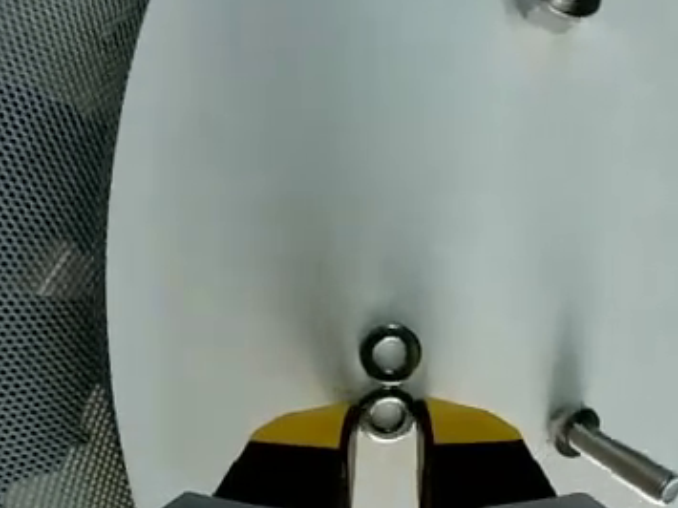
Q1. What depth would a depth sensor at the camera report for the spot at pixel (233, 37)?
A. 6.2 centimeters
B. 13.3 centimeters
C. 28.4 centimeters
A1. B

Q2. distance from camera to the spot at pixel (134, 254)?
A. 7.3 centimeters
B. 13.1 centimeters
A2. B

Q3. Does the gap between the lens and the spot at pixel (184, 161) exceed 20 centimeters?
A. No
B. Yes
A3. A

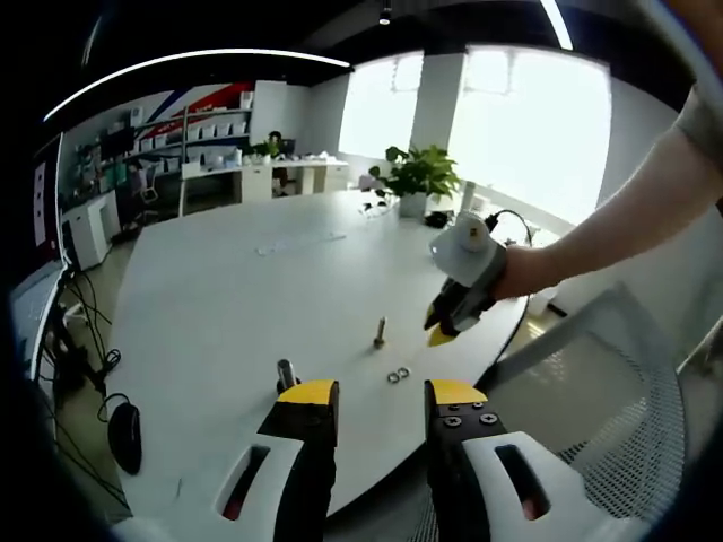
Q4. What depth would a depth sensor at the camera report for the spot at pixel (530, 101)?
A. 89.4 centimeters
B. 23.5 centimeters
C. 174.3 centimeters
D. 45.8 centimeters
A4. C

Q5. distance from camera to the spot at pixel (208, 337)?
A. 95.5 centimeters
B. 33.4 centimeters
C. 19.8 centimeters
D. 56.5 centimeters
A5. B

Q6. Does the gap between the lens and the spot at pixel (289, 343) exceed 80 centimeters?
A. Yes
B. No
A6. B

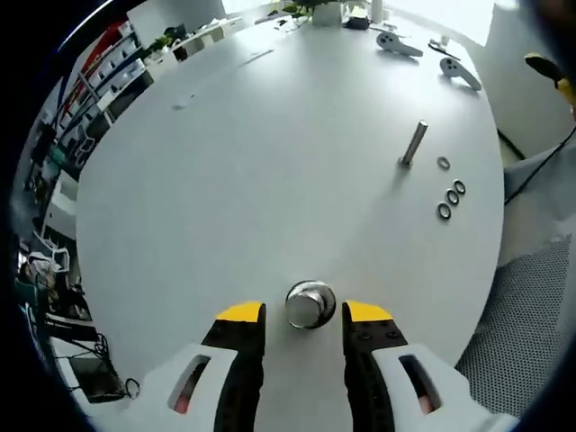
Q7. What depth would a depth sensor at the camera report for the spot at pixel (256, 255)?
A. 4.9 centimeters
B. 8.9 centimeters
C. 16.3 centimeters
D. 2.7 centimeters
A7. C

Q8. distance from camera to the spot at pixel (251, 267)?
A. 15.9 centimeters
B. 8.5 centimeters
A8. A

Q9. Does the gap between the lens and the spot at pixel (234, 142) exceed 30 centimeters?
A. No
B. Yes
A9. A

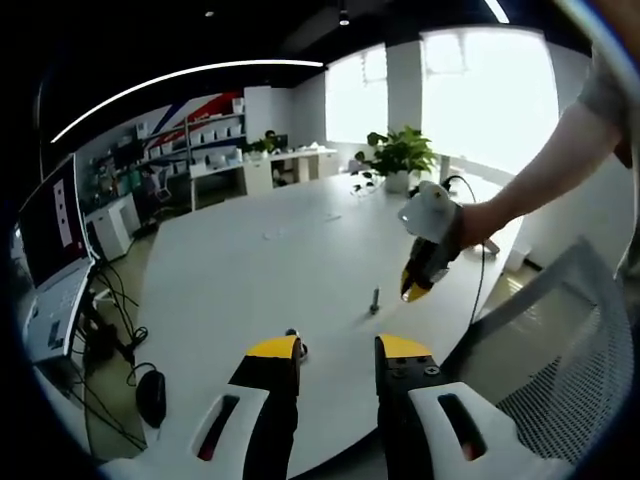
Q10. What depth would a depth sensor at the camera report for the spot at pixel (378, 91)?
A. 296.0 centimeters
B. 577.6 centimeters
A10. A

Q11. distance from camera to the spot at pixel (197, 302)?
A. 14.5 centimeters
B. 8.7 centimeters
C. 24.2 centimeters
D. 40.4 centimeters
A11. D

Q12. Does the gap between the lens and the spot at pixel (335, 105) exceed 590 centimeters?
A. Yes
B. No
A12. B

